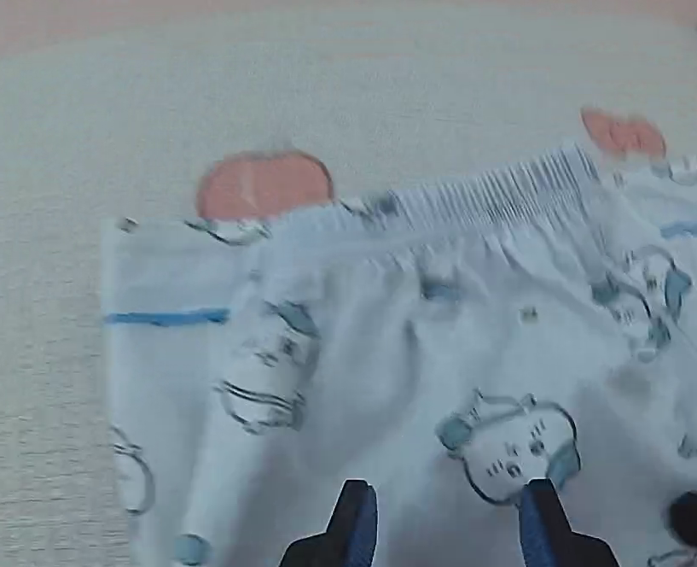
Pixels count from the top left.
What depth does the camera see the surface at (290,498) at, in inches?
It's about 4.9 inches away.

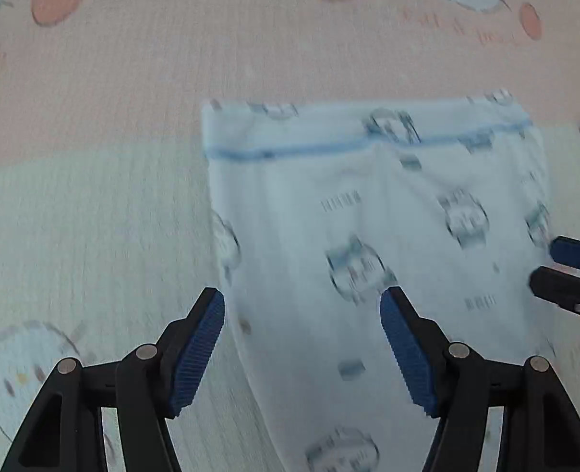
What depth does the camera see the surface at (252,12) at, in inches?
It's about 7.9 inches away.

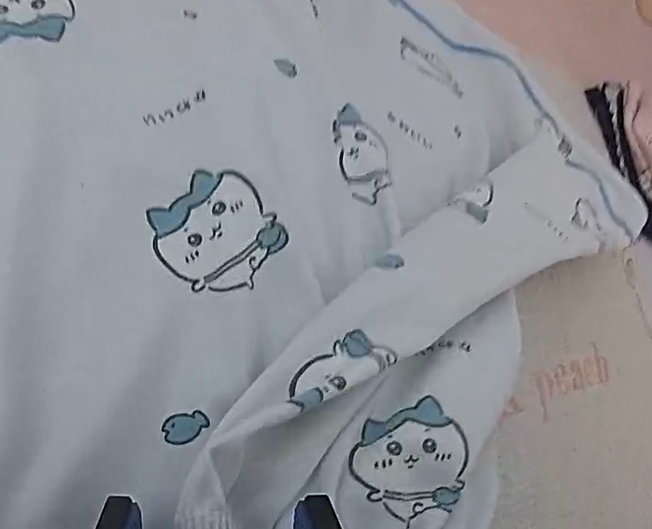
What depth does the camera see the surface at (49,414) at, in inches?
It's about 4.7 inches away.

